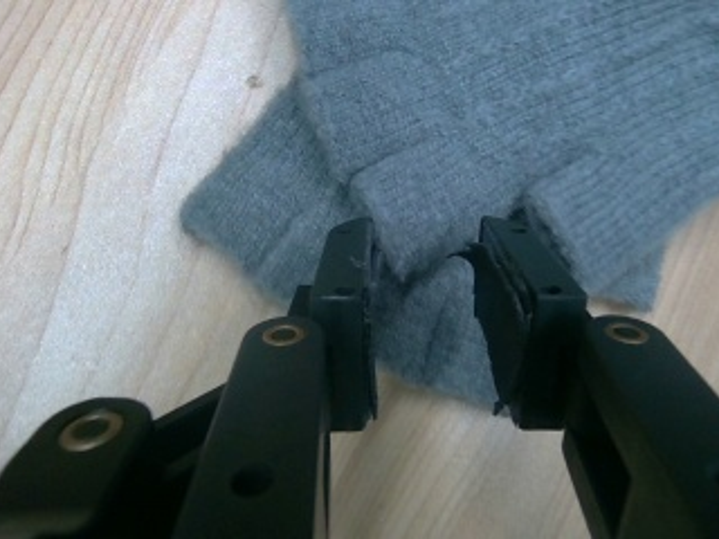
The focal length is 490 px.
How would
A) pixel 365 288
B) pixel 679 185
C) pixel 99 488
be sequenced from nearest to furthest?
pixel 99 488
pixel 365 288
pixel 679 185

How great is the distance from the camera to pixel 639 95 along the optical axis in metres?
0.112

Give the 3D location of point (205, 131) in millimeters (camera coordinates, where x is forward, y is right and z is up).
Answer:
(127, -39, 35)

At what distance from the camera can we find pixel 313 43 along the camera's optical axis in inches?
4.70

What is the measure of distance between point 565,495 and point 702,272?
0.237ft

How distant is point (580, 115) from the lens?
0.113 meters

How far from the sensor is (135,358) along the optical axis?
120mm

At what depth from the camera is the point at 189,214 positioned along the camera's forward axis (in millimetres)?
122

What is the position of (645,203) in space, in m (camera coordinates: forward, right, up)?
(0.111, 0.068, 0.016)

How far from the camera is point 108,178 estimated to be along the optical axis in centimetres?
12.5

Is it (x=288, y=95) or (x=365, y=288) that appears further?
(x=288, y=95)

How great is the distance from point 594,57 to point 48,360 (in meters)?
0.148

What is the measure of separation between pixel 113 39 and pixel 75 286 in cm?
6.4

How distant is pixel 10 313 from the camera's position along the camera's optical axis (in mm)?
120

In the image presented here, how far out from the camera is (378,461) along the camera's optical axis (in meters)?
0.119

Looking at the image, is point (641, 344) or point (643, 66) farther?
point (643, 66)

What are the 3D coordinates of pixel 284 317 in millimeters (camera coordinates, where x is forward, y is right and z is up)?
(80, -12, -8)

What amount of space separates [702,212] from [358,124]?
0.102m

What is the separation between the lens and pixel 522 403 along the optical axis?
8.1cm

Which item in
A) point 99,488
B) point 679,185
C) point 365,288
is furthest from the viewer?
point 679,185

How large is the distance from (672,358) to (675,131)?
73 millimetres

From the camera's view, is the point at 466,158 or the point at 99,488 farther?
the point at 466,158

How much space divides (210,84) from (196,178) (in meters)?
0.025
